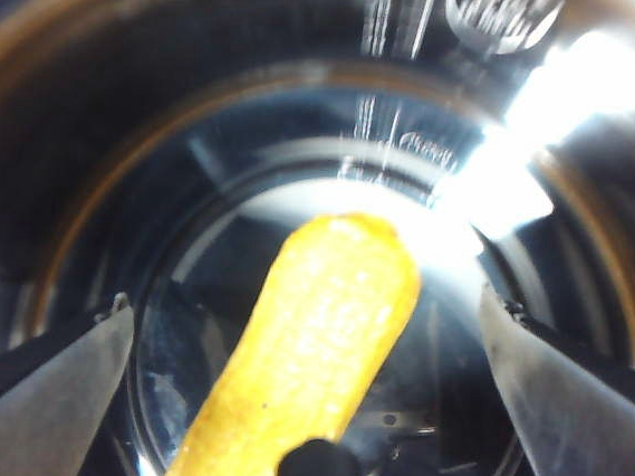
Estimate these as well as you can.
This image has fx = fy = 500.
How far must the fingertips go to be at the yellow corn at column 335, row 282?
1.1 centimeters
